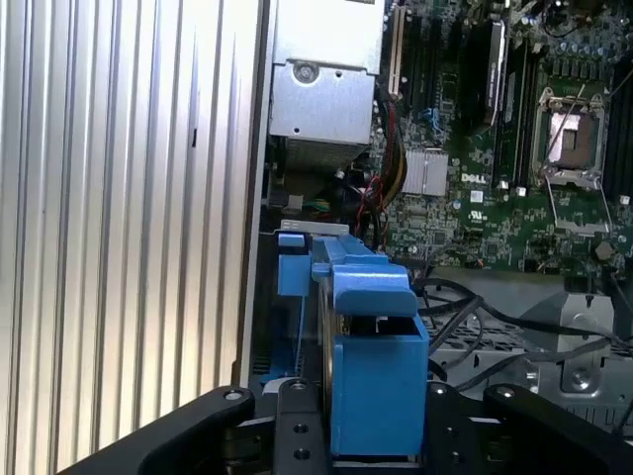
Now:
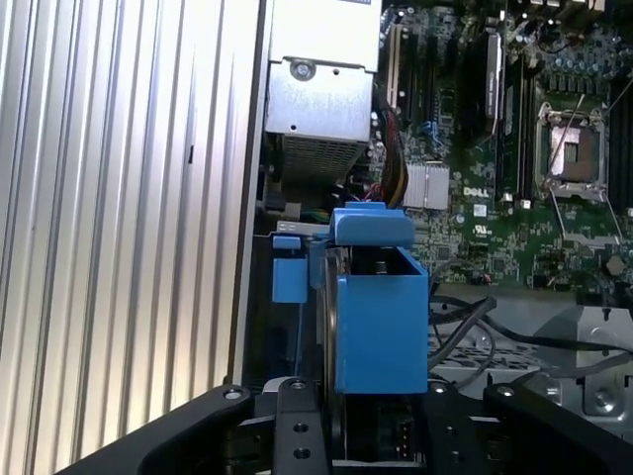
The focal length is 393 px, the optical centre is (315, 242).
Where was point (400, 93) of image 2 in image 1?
[402, 79]
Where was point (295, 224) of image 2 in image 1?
[298, 222]
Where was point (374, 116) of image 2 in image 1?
[375, 104]
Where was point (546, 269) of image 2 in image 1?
[537, 254]
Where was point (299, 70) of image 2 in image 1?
[302, 72]
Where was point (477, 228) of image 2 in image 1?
[473, 213]
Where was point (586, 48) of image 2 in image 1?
[592, 31]
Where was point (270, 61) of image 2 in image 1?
[274, 64]
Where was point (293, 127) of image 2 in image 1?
[296, 130]
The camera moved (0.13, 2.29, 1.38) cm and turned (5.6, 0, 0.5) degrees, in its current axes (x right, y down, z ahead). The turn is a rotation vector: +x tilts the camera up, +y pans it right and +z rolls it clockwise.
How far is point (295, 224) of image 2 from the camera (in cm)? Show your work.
Match in image 1: (298, 222)
Lens distortion: small
With the camera's turn undone = (298, 222) rotated by (-5.6, 0, -0.5) degrees = (298, 261)
Disparity in y = 261 - 224 = 37 px
Pixels from centre = 261 - 242 = 19 px
Depth = (focal length × move down - pixels from centre × move ahead) / disparity = (393 × 2.29 - 19 × 1.38) / 37 = (899.97 - 26.22) / 37 = 873.75 / 37 = 23.6 cm
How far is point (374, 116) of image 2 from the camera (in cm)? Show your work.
Match in image 1: (375, 104)
Lens distortion: small
With the camera's turn undone = (375, 104) rotated by (-5.6, 0, -0.5) degrees = (372, 145)
Disparity in y = 145 - 116 = 29 px
Pixels from centre = 145 - 242 = -97 px
Depth = (focal length × move down - pixels from centre × move ahead) / disparity = (393 × 2.29 - (-97) × 1.38) / 29 = (899.97 - (-133.86)) / 29 = 1033.83 / 29 = 35.6 cm
